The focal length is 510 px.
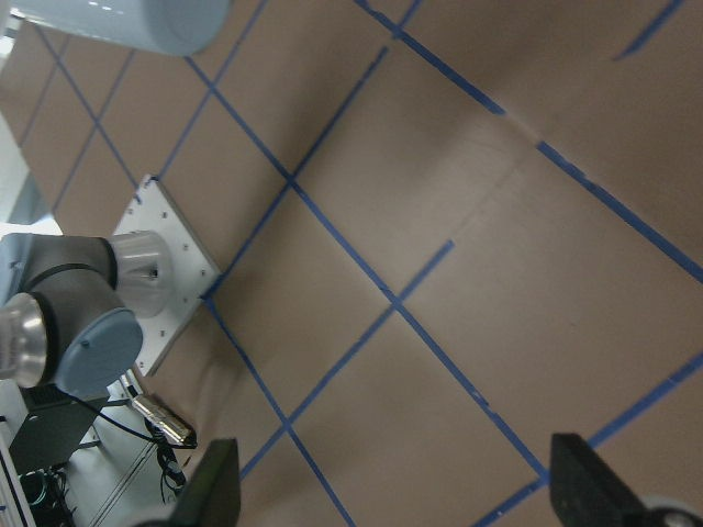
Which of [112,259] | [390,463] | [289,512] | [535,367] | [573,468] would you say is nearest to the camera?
[573,468]

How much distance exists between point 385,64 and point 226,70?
29.3cm

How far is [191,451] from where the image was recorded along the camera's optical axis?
823 millimetres

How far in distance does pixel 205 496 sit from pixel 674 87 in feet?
1.71

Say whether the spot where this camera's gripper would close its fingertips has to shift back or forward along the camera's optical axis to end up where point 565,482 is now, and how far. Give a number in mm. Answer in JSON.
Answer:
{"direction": "back", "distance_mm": 25}

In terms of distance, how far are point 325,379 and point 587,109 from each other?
0.44m

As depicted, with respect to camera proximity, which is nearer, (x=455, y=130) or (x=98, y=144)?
(x=455, y=130)

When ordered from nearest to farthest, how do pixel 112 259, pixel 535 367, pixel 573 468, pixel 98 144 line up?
pixel 573 468 < pixel 535 367 < pixel 112 259 < pixel 98 144

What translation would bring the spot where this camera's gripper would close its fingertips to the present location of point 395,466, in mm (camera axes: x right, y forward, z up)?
(39, 454, -186)

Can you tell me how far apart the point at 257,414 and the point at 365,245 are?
0.30m

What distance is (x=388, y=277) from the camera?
0.63 m

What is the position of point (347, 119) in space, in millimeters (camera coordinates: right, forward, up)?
(-8, 667, 189)

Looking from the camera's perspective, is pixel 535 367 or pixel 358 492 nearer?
pixel 535 367

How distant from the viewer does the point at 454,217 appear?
22.81 inches

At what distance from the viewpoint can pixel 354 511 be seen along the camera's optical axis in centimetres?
64.7

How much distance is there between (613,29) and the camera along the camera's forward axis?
0.49 m

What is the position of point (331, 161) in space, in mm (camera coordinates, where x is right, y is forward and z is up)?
(-30, 680, 135)

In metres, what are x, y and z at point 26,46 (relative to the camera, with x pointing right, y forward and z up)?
(-0.773, 1.199, 0.514)

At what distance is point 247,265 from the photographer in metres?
0.76

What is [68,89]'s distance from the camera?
1078 mm

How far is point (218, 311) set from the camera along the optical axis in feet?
2.61

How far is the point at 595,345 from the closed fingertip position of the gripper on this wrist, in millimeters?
402

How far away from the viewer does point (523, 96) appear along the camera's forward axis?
1.769 feet

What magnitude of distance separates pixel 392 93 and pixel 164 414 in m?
0.62

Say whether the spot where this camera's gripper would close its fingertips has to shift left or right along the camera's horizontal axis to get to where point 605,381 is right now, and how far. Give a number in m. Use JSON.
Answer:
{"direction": "right", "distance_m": 0.229}

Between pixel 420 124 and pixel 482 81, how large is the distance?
0.08m

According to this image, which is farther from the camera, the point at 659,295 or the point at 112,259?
the point at 112,259
